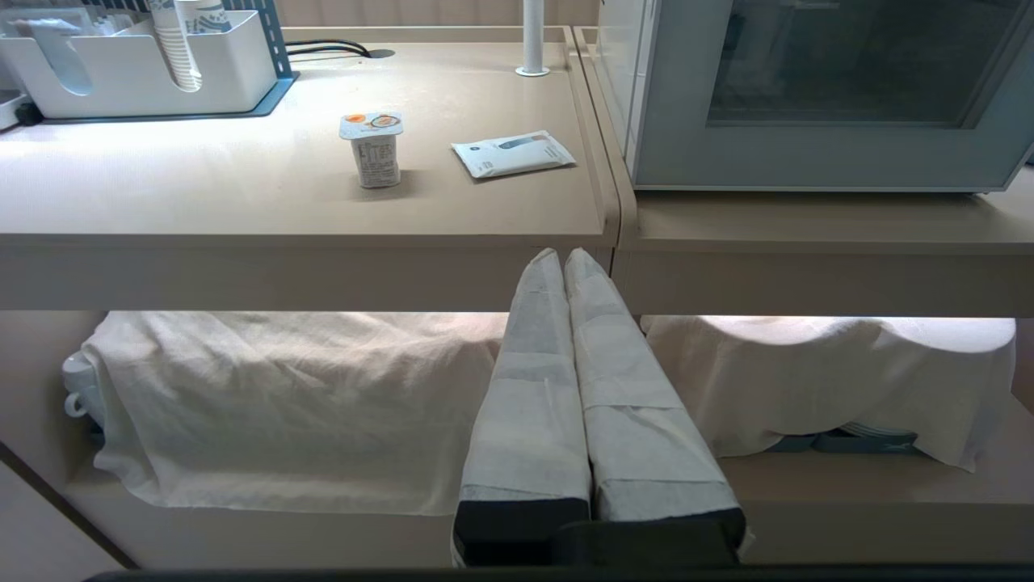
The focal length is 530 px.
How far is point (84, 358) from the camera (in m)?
0.813
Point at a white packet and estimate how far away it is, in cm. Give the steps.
Pixel: (529, 152)
Edges: (463, 161), (564, 147)
Size in pixels = √((564 - 463)² + (161 - 147)²) = 102 px
True size ≈ 12.3 cm
Depth = focal length × true size / size in pixels = 530 × 12.3 / 102 = 63.9 cm
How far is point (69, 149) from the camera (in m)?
0.647
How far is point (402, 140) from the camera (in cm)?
66.3
